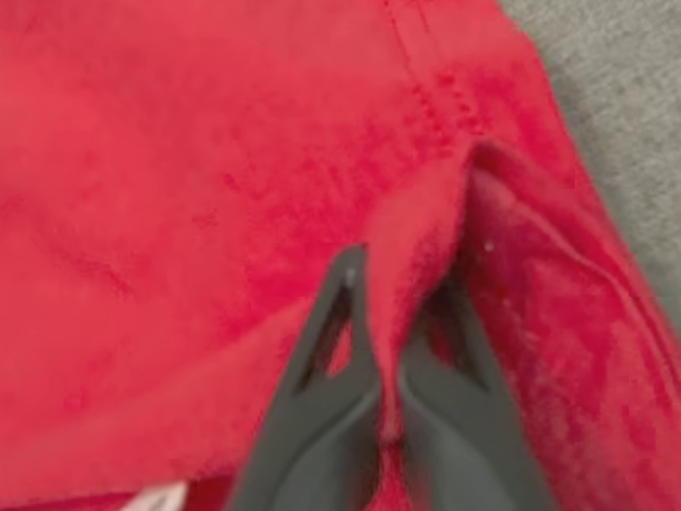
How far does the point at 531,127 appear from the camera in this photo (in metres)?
0.117

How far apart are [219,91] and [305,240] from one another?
0.035m

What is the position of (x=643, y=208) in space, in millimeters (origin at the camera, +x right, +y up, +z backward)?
(40, 6, -109)

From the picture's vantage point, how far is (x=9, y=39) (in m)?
0.200

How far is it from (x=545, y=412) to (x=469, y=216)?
2.7 cm

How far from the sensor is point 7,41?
0.655ft

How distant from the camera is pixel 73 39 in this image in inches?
7.09

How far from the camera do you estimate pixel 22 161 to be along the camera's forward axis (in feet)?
0.591

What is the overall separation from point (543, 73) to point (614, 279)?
34mm

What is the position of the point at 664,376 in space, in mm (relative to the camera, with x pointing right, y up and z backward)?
(38, -14, -97)

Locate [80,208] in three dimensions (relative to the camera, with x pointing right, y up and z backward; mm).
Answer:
(-52, 9, -166)

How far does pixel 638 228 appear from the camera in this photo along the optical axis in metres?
0.108

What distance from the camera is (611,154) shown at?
0.113 metres

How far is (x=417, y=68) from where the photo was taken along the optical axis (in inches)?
4.98

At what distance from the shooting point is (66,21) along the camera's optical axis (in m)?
0.182
